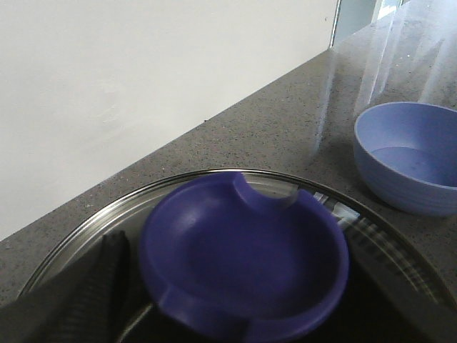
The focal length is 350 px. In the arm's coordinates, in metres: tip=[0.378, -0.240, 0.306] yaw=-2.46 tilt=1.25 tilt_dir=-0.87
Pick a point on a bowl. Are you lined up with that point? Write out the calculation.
Bowl: pixel (408, 158)
Going straight down, the gripper lands at: (227, 257)
Error right in the picture ≈ 0.207 m
Error up in the picture ≈ 0.250 m
Picture right, in the arm's axes = (cos(yaw), sin(yaw)) = (cos(-2.46), sin(-2.46)) = (-0.777, -0.630)
Picture up, in the arm's axes = (-sin(yaw), cos(yaw)) = (0.630, -0.777)
Move = error right * picture right + error up * picture up = 0.207 * (-0.777, -0.630) + 0.250 * (0.630, -0.777) = (-0.003, -0.325) m
Goal = tip + move = (0.378, -0.240) + (-0.003, -0.325) = (0.375, -0.565) m
Length of the move = sqrt((-0.003)^2 + (-0.325)^2) = 0.325 m
Lined up (within 0.02 m)? 0.325 >= 0.02, so no
